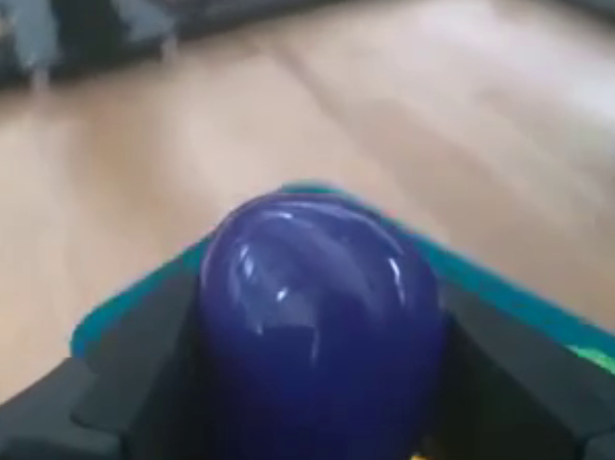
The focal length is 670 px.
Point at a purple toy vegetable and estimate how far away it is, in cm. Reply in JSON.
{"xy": [315, 341], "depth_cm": 8.0}
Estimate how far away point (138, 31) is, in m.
0.566
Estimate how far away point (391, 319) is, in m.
0.083
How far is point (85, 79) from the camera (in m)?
0.563
